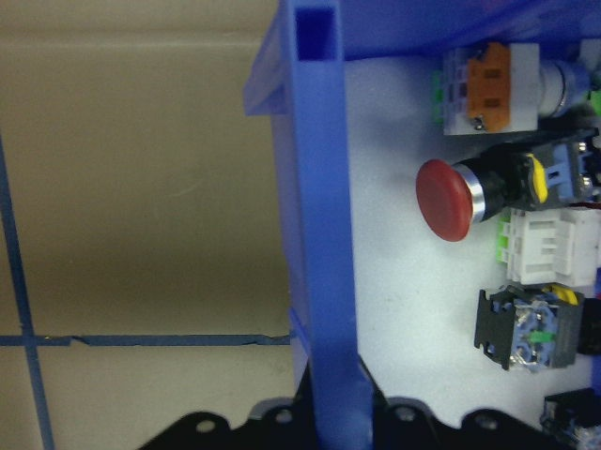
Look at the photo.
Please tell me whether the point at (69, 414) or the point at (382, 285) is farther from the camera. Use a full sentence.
Out of the point at (69, 414) and the point at (382, 285), the one further from the camera is the point at (69, 414).
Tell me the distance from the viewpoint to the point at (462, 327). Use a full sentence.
The depth of the point at (462, 327) is 23.7 centimeters.
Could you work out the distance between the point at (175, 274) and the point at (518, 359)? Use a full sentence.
Measured in 3D, the distance from the point at (175, 274) to the point at (518, 359) is 25.2 centimeters.
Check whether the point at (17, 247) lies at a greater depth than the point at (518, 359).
Yes.
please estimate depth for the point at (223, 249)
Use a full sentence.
The scene depth at the point at (223, 249) is 34.7 centimeters.
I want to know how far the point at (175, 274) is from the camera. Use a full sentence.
The point at (175, 274) appears at a camera distance of 35.2 centimeters.
